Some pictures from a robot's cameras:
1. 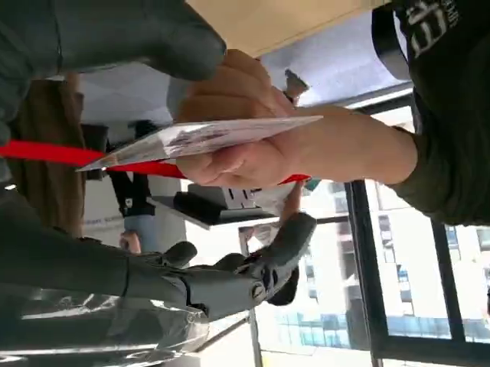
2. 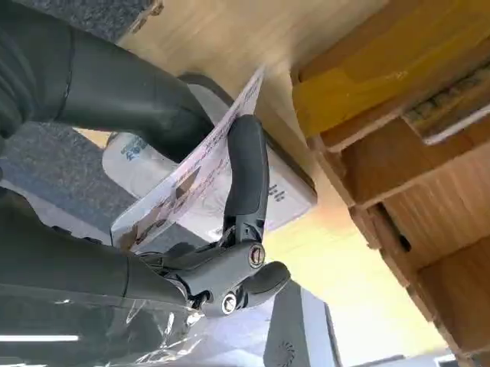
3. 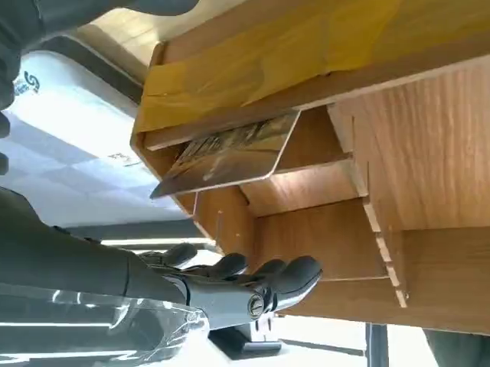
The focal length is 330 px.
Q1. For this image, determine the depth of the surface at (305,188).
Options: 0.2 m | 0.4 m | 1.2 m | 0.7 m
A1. 0.2 m

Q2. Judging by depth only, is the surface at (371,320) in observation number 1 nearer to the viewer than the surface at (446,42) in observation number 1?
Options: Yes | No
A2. No

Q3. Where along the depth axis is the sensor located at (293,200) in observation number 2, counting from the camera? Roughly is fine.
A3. 0.2 m.

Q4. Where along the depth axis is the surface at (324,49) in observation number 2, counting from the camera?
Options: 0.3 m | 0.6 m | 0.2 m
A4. 0.2 m

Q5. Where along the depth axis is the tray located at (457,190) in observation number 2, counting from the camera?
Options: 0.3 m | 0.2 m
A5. 0.2 m

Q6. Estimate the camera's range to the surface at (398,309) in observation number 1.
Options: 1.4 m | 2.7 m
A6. 2.7 m

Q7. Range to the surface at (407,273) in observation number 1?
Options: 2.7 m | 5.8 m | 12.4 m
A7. 2.7 m

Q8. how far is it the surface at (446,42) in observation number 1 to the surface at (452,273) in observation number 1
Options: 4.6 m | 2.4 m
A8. 2.4 m

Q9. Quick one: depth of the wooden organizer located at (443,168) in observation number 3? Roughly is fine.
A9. 0.2 m.

